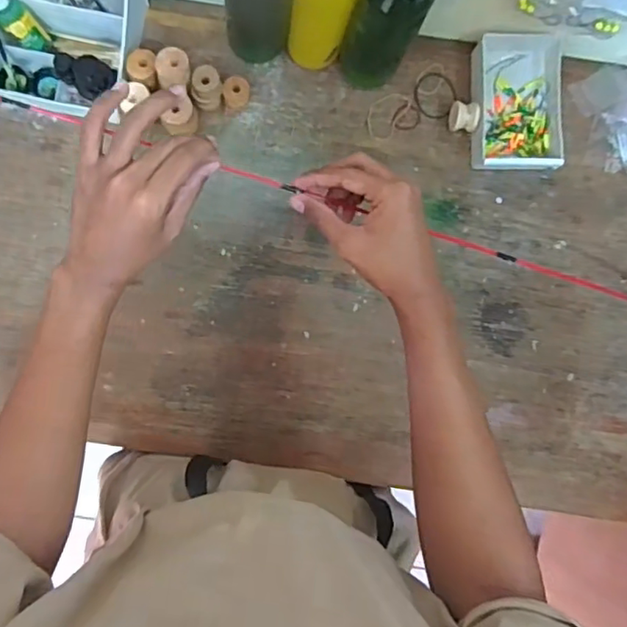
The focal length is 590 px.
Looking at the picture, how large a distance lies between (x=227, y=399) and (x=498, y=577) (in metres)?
0.317

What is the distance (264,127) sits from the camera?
25.24 inches

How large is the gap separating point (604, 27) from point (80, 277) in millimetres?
521

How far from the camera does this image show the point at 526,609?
365 millimetres

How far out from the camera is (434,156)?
663 mm

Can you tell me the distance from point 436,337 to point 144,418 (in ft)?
1.130

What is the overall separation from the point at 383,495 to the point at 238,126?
431 mm

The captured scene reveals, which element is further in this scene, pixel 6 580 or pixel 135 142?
pixel 135 142

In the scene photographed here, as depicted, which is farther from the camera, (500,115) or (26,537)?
(500,115)

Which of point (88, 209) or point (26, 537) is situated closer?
point (26, 537)

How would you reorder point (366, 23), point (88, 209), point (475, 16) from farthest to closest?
point (475, 16) → point (366, 23) → point (88, 209)

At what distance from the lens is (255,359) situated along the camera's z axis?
0.624 metres

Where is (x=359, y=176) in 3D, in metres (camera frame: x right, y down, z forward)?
(0.030, -0.102, 0.445)

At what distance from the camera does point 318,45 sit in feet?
2.020

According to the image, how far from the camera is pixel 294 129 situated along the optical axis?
0.643 metres

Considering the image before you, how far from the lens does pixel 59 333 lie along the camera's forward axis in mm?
399

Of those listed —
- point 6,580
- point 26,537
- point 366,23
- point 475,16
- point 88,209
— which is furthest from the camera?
point 475,16

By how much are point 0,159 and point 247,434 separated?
402 millimetres

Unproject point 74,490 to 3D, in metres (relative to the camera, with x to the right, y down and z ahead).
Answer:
(-0.174, 0.127, 0.402)

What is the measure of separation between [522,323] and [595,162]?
7.71 inches

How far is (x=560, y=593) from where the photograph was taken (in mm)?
1123

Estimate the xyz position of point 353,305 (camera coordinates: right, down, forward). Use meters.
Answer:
(0.039, -0.008, 0.651)

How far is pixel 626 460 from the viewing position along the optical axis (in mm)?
681
